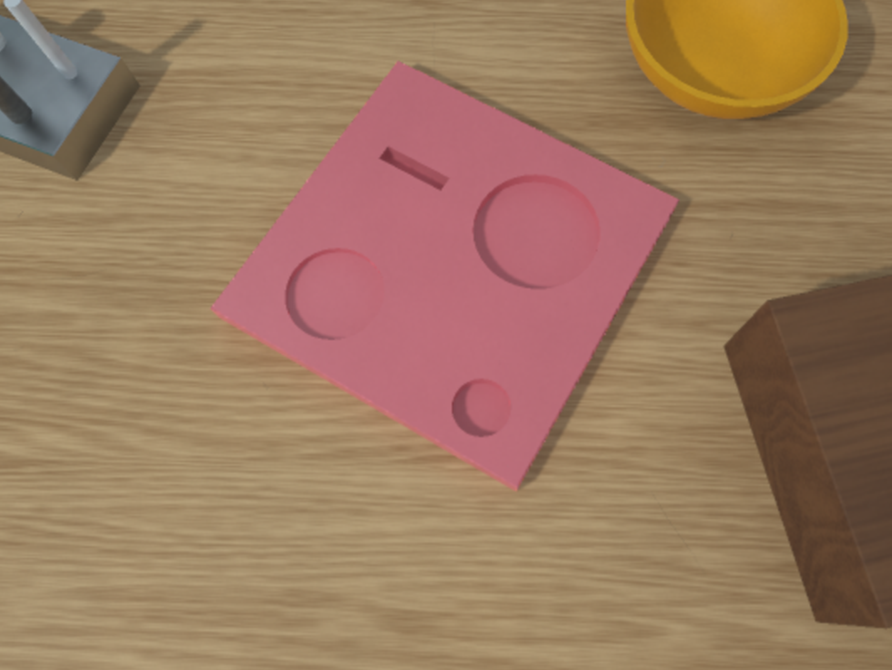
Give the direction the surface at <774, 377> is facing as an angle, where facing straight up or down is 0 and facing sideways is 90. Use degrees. around 90 degrees
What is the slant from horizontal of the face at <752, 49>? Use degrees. around 0 degrees
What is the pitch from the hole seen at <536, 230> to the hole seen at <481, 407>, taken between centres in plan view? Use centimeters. around 7 cm
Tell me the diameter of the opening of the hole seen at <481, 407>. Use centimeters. around 2 cm
